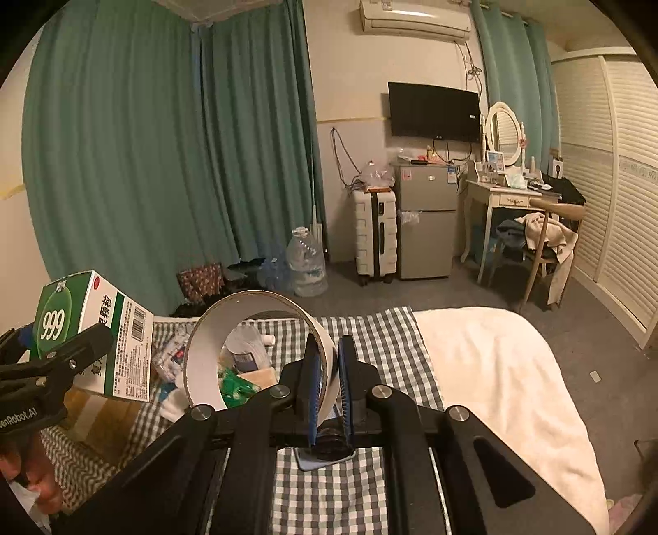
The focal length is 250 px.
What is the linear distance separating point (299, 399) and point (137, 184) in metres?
1.583

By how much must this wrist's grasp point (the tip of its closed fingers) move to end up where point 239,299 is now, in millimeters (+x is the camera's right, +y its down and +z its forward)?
(-47, -24, -3)

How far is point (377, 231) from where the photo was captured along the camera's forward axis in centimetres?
158.8

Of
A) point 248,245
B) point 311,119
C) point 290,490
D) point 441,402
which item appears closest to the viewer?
point 290,490

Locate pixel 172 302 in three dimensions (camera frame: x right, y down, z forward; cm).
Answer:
(-103.5, 17.4, 145.2)

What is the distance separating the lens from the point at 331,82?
1486 mm

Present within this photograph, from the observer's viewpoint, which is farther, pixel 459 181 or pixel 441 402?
pixel 459 181

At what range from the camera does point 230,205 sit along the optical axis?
2.009 meters

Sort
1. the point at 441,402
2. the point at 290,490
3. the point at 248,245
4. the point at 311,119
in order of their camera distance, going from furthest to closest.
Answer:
the point at 248,245
the point at 311,119
the point at 441,402
the point at 290,490

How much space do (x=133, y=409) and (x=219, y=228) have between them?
6.269 feet

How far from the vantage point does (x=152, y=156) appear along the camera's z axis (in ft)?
3.835

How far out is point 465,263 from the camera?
6.156ft

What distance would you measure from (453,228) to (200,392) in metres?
1.738

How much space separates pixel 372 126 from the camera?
5.313 feet

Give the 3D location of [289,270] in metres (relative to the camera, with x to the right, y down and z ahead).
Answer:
(-0.258, -0.042, 1.677)

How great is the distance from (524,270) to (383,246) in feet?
4.054

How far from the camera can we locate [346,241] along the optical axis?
2068mm

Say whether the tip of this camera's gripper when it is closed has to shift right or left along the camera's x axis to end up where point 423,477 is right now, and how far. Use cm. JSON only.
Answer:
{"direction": "right", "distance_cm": 2.1}

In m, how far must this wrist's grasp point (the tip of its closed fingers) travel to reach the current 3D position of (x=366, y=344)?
0.346

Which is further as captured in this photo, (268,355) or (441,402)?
(268,355)

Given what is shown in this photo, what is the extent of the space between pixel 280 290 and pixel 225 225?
2.766 feet

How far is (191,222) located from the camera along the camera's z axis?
1664 mm

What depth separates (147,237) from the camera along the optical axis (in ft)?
3.976

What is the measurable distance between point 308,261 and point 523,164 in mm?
1894

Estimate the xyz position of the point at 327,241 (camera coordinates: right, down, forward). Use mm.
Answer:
(-12, -286, 2091)

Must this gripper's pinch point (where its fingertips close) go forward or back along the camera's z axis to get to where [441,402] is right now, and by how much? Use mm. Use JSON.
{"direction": "forward", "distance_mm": 189}
